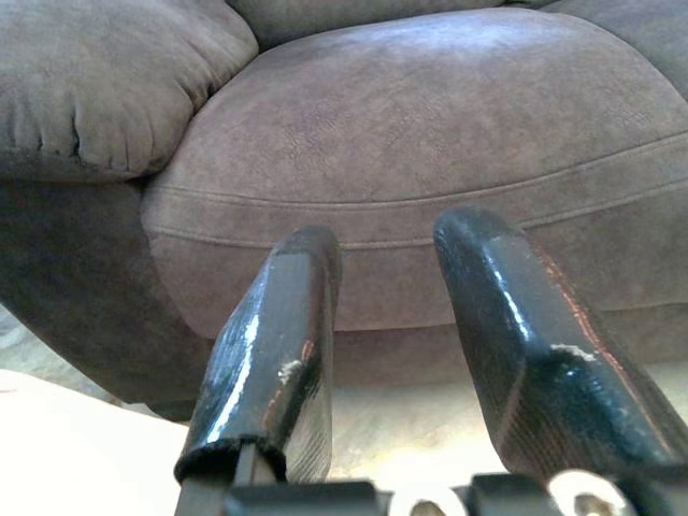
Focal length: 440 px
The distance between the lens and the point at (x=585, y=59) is 16.2 inches.
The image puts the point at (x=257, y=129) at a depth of 15.8 inches.
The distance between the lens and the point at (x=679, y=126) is 14.3 inches.
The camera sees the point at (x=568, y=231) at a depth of 14.7 inches.
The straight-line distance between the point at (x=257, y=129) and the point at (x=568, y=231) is 11.6 inches.
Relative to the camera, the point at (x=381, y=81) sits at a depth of 16.5 inches.
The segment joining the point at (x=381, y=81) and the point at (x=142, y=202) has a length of 9.9 inches.
